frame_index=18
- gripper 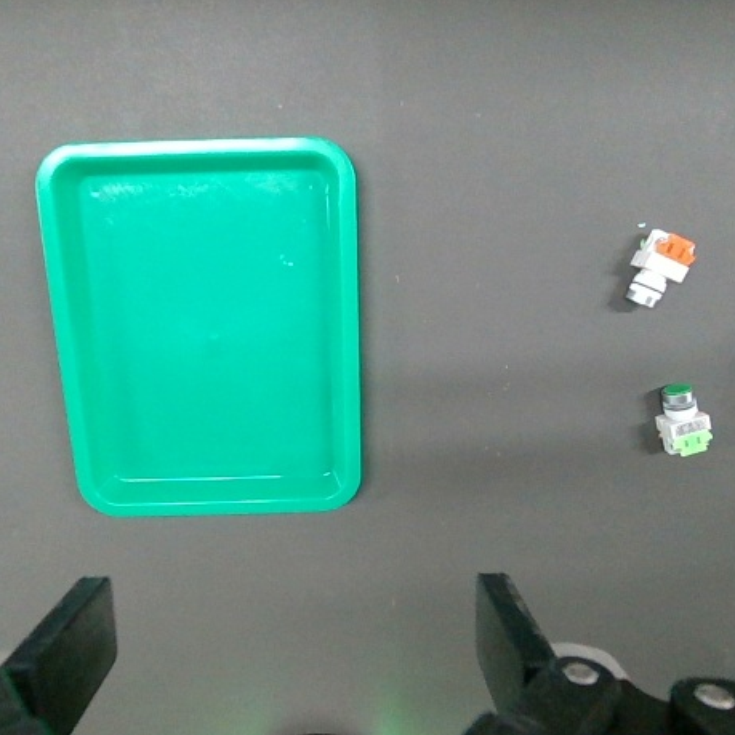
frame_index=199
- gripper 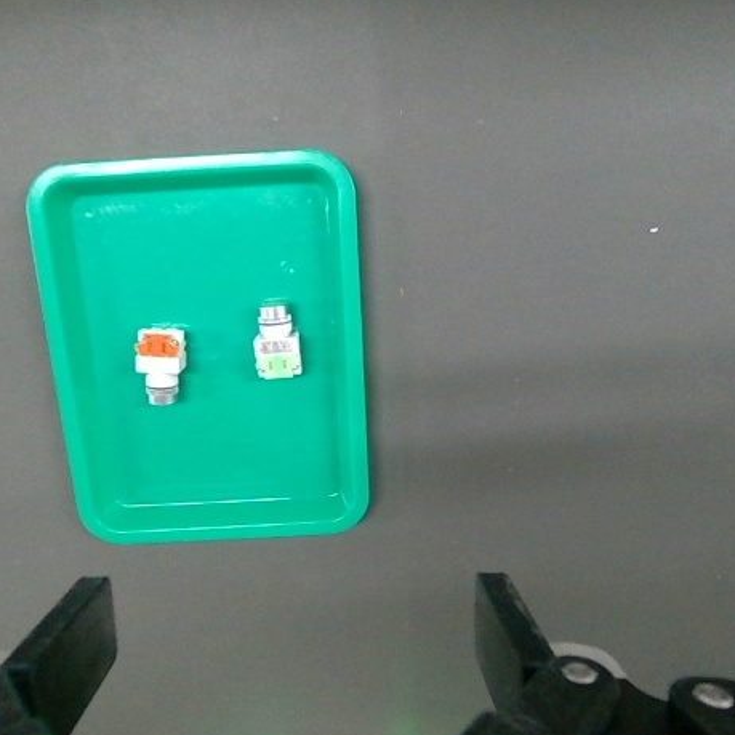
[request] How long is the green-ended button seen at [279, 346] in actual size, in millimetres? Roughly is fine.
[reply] 62
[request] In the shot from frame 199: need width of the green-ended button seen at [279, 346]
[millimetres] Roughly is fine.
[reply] 36
